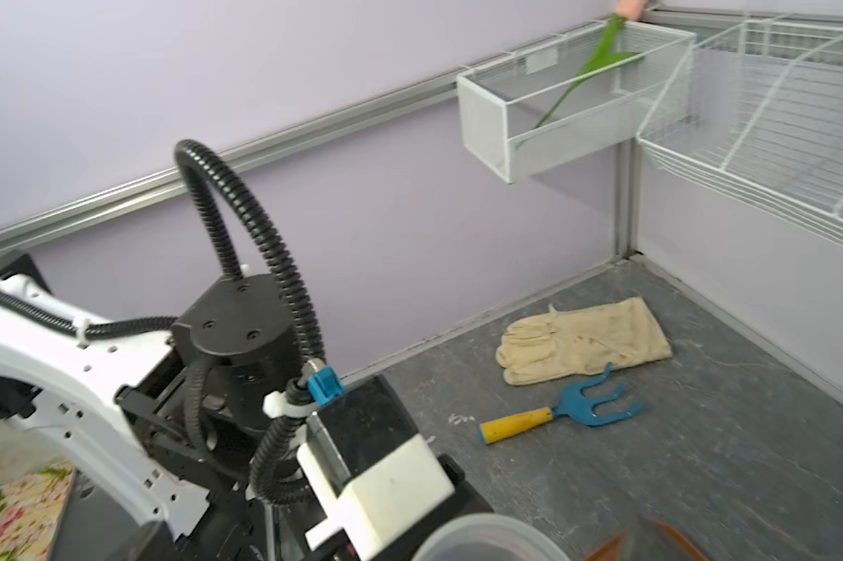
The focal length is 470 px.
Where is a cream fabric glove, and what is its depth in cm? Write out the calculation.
Location: (552, 345)
Edge pixels: (496, 351), (659, 327)
Size in pixels = sqrt((659 - 496)**2 + (351 - 327)**2) = 165 px
Actual size ~ 24.5 cm
Distance = focal length * actual size / size in pixels = 470 * 24.5 / 165 = 69.8 cm
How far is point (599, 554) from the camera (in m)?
0.511
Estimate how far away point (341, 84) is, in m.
0.645
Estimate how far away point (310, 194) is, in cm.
69.3
